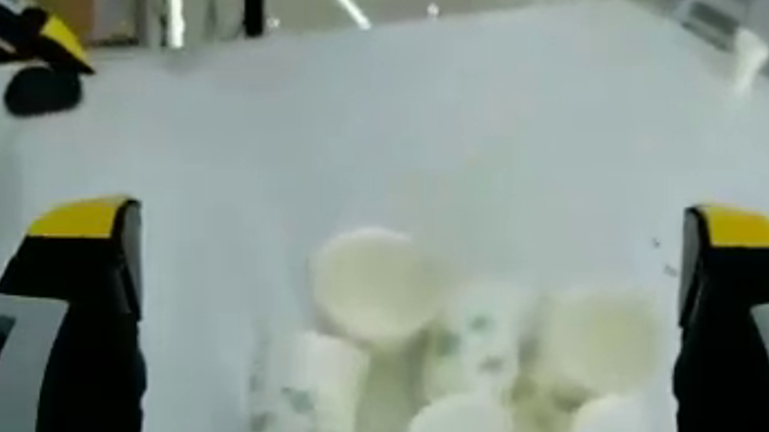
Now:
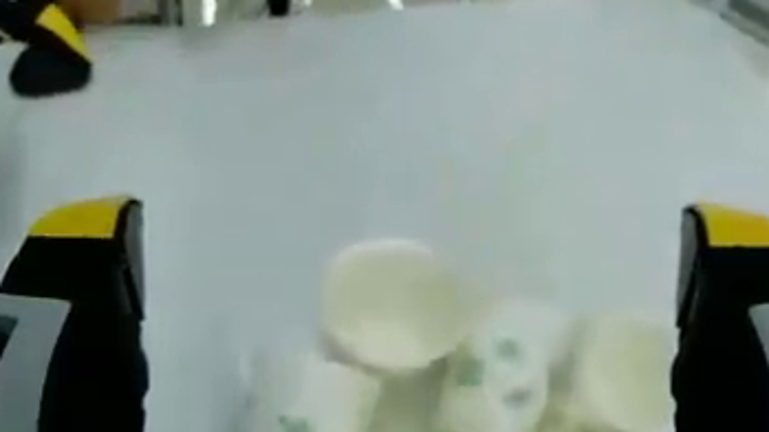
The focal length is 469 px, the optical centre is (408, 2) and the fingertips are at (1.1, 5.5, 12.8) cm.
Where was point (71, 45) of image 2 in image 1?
[75, 55]
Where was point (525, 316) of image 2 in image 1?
[496, 294]
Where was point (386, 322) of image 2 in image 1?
[373, 301]
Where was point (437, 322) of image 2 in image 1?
[417, 301]
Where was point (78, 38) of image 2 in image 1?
[80, 49]
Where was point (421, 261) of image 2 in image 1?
[402, 248]
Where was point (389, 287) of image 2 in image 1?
[375, 271]
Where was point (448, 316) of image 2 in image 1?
[427, 295]
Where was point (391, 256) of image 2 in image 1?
[374, 244]
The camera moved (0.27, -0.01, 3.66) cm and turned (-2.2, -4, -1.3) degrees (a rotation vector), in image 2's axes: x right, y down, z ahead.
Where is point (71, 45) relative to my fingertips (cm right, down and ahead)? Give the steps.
In image 1: (75, 55)
Lens distortion: large, but it has little effect on this depth
Corrected for the turn = (75, 55) rotated by (2.2, 4, 1.3) degrees = (122, 28)
Shift in x = 122 - 71 = 51 px
Pixels from centre = 122 - 408 = -286 px
Depth = (focal length * move right - pixels from centre * move ahead) / shift = (469 * 0.27 - (-286) * 3.66) / 51 = (126.63 - (-1046.76)) / 51 = 1173.39 / 51 = 23.0 cm
Right of the camera ≈ -20.4 cm
Down from the camera ≈ 2.6 cm
From the fingertips = (right, down, depth) - fingertips = (-20.4, 2.6, 23.0) - (1.1, 5.5, 12.8) = (-21.5, -2.9, 10.2) cm
Between the fingers? no
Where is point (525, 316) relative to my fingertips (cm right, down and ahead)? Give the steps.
In image 1: (496, 294)
Lens distortion: too large to triangulate
Estimated depth ≈ 20.1 cm
Right of the camera ≈ 6.2 cm
Down from the camera ≈ 16.5 cm
From the fingertips = (right, down, depth) - fingertips = (6.2, 16.5, 20.1) - (1.1, 5.5, 12.8) = (5.1, 11.0, 7.3) cm
Between the fingers? no
